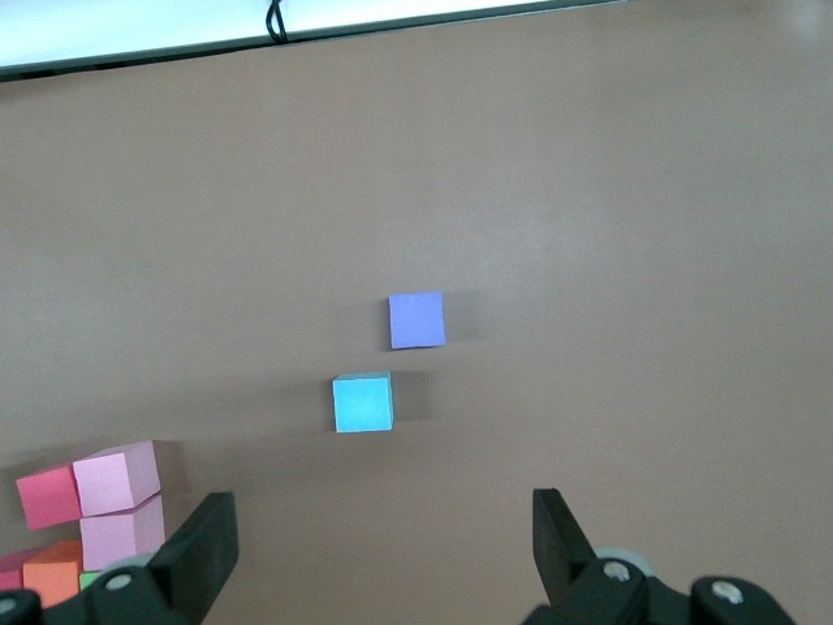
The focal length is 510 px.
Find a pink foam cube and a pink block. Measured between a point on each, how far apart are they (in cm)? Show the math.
Pink foam cube: pixel (47, 491), depth ≈ 55.6 cm
Pink block: pixel (117, 478), depth ≈ 55.6 cm
Offset across the image ≈ 8.0 cm
Depth offset = 55.6 − 55.6 = 0.0 cm
Distance = √(offset across the image² + depth offset²) = √(8.0² + 0.0²) = 8.0 cm
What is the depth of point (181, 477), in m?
0.62
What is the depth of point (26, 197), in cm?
61.3
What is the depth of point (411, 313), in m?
0.56
